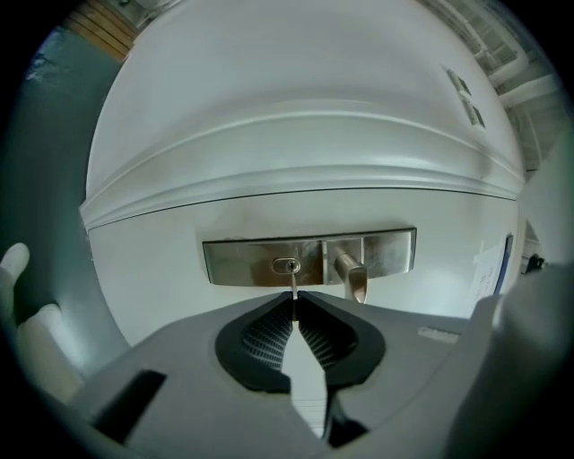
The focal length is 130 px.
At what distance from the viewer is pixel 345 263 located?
14.3 cm

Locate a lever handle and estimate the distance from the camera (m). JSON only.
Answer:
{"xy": [353, 277], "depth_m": 0.119}

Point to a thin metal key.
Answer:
(294,284)

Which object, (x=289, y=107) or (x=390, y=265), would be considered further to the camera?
(x=390, y=265)

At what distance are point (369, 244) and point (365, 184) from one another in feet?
0.258

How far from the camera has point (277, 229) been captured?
171mm

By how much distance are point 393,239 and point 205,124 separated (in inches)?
11.93

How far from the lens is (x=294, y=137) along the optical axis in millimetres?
143

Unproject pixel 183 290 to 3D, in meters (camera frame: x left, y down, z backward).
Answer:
(0.189, 0.111, -0.195)

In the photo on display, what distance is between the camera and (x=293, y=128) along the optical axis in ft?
0.457

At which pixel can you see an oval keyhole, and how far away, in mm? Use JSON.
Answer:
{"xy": [287, 266], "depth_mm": 170}

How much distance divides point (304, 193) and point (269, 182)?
4.6 cm

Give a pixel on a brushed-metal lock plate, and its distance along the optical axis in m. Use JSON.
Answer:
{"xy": [241, 261], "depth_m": 0.174}

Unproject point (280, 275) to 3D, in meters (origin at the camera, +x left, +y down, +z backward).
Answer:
(0.011, 0.063, -0.173)

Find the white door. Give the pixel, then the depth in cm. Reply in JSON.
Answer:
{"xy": [296, 116], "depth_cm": 13.3}

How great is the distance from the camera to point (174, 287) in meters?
0.196

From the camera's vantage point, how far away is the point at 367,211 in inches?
6.42

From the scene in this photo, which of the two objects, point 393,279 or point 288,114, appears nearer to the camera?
point 288,114

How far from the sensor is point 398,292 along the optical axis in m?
0.177

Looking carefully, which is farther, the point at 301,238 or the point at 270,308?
the point at 301,238

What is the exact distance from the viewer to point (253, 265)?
0.570 feet

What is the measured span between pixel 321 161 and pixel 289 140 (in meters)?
0.047
